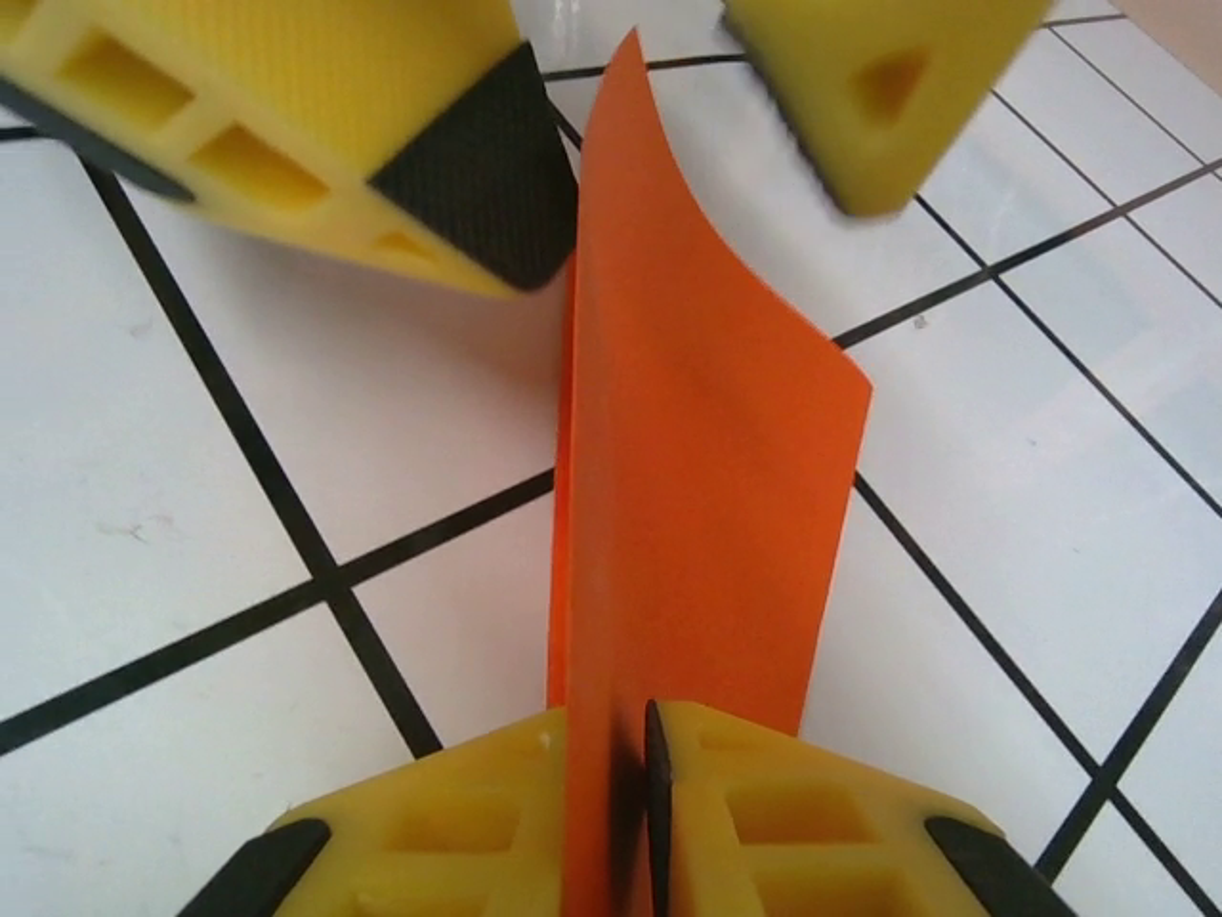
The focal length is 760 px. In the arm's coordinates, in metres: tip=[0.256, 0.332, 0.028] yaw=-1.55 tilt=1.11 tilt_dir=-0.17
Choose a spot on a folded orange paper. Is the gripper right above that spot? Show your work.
Folded orange paper: at (697, 497)
Going straight down, the gripper lands at: (581, 778)
Error right in the image: about 0.019 m
Error up in the image: about 0.048 m
Image right, in the arm's axes = (cos(yaw), sin(yaw)) = (cos(-1.55), sin(-1.55)) = (0.021, -1.000)
Image up, in the arm's axes = (-sin(yaw), cos(yaw)) = (1.000, 0.021)
Move = error right * image right + error up * image up = 0.019 * (0.021, -1.000) + 0.048 * (1.000, 0.021) = (0.048, -0.018) m
Target = tip + move = (0.256, 0.332) + (0.048, -0.018) = (0.304, 0.314) m
Distance to move = sqrt(0.048^2 + (-0.018)^2) = 0.051 m
Lined up (within 0.02 m)? 0.051 >= 0.02, so no
